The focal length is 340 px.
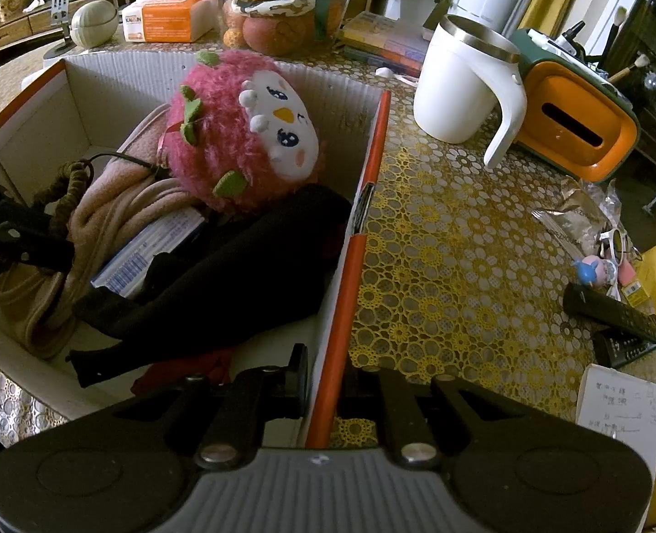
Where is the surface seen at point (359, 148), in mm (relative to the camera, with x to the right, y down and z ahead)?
(21, -77, 214)

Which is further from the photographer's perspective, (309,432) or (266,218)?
(266,218)

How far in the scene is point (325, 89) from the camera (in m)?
0.187

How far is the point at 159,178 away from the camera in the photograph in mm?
184

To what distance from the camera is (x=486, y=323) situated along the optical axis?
9.43 inches

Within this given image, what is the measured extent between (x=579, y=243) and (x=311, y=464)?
0.368m

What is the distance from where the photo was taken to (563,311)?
0.848 ft

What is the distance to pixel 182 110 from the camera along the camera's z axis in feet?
0.444

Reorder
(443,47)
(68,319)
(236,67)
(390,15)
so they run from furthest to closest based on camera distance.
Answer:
(390,15) → (443,47) → (68,319) → (236,67)

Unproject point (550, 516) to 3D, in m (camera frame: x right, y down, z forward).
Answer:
(0.034, 0.038, 0.033)

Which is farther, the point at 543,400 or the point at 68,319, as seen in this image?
the point at 543,400

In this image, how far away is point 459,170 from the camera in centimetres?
32.4

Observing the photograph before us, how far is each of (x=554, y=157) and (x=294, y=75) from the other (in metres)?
0.352

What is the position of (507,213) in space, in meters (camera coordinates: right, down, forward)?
(0.180, -0.054, 0.306)

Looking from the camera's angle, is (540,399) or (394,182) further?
(394,182)

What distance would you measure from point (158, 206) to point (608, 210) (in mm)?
461

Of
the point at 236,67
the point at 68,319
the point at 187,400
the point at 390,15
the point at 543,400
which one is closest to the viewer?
the point at 187,400

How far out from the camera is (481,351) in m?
0.227

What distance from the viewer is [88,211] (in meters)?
0.156

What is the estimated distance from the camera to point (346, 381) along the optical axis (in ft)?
0.291

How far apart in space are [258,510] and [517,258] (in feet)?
0.997

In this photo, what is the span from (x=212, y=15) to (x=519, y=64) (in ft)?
1.413

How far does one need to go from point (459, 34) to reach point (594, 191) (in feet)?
0.850
